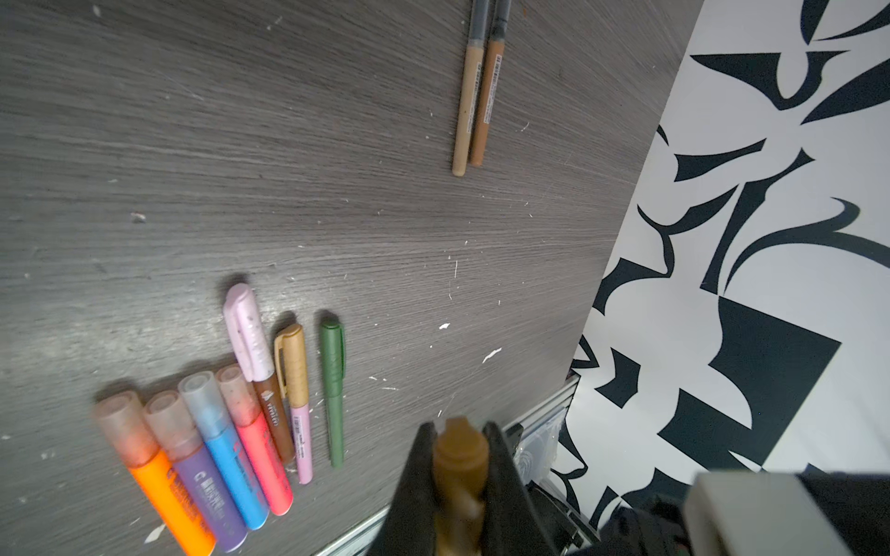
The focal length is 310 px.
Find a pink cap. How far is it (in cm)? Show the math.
Position in the image: (239, 309)
Opposite edges: (233, 286), (260, 381)
Size in pixels = √((260 - 233)² + (381 - 286)²) = 99 px
Actual size ≈ 5.8 cm
Depth = focal length · actual size / size in pixels = 310 · 5.8 / 99 = 18.2 cm
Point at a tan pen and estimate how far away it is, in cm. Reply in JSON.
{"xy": [461, 114], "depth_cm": 22.6}
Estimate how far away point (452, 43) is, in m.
0.21
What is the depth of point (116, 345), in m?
0.15
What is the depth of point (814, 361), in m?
0.43
